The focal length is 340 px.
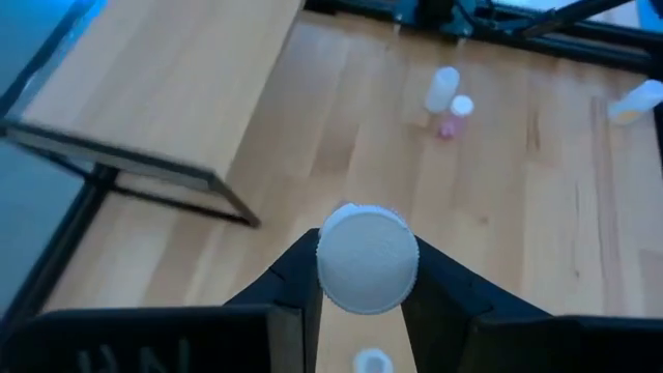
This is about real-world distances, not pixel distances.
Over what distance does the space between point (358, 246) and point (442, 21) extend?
0.54m

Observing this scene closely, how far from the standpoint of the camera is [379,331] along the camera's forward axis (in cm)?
36.9

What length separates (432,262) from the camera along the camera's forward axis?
7.9cm

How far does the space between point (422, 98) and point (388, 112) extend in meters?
0.06

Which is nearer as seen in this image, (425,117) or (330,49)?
(425,117)

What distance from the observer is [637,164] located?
463 millimetres

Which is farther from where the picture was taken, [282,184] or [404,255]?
[282,184]

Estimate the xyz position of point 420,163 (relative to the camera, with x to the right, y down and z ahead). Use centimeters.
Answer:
(11.6, -3.6, 45.2)

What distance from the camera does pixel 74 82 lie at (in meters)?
0.31

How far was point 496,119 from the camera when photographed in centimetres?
48.4

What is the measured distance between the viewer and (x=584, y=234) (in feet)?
1.38

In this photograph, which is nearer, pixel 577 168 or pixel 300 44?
pixel 577 168

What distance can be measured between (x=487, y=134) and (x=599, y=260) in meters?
0.21

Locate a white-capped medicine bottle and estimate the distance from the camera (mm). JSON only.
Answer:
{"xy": [367, 258], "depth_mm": 86}

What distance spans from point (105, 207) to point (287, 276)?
44.0cm

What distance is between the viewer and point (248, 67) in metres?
0.32

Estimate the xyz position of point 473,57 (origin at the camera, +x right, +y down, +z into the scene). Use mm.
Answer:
(222, -210, 529)

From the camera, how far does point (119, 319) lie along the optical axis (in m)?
0.04
